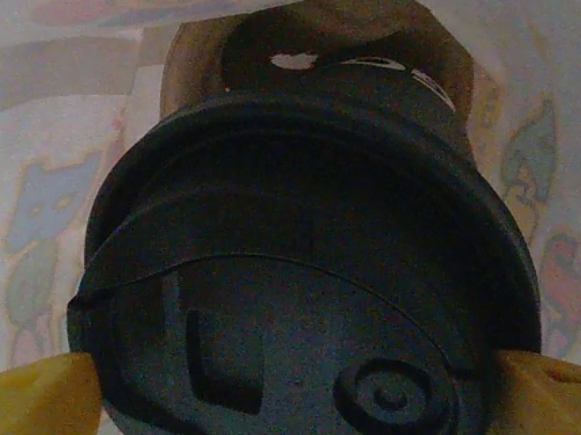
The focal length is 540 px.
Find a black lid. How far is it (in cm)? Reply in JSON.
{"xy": [306, 281], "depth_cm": 8.1}
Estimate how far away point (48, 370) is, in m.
0.084
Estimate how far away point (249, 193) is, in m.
0.085
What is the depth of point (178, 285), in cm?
8.6
